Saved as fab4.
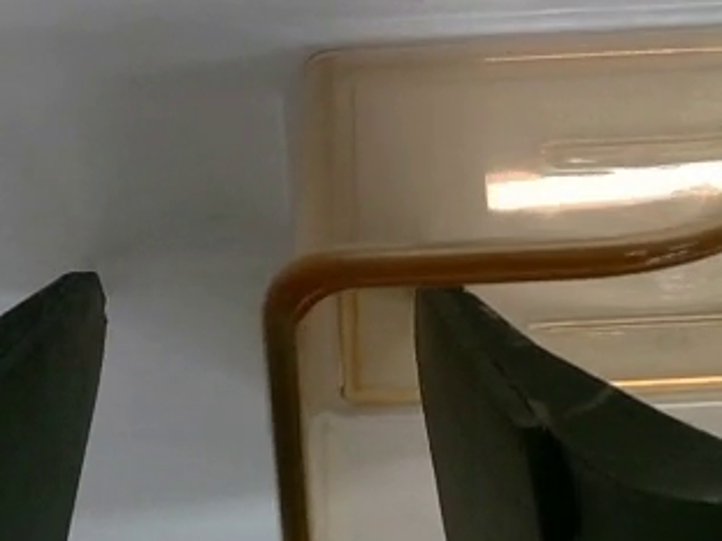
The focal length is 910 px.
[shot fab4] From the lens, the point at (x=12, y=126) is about 13.4 cm away.
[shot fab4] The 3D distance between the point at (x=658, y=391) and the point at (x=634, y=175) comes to 4.5 cm.
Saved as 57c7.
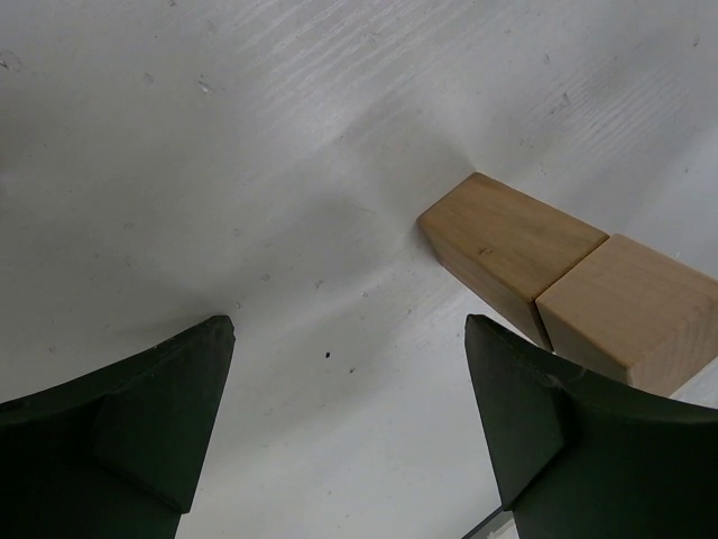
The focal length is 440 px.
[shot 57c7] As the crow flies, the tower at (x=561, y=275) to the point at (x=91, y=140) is 12.5 cm.
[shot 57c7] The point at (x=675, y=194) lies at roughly 22.4 cm from the camera.
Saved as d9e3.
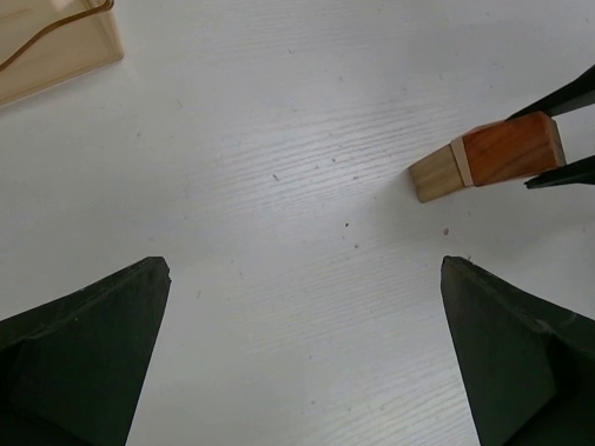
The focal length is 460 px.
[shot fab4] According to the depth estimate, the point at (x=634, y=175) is 14.6 cm from the camera.
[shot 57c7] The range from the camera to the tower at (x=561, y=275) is 11.5 cm.
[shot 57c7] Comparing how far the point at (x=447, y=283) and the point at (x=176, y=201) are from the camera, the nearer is the point at (x=176, y=201).
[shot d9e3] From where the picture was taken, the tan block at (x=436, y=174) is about 29.9 cm away.
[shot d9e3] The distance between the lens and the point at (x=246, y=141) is 31.7 cm.
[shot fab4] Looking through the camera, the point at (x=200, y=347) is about 15.9 cm away.
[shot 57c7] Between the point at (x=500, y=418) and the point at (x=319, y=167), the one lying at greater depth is the point at (x=319, y=167).
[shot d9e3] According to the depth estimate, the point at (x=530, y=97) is 36.7 cm from the camera.
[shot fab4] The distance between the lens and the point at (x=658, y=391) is 17.0 cm.
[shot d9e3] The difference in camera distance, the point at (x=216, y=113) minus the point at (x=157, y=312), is 16.8 cm.
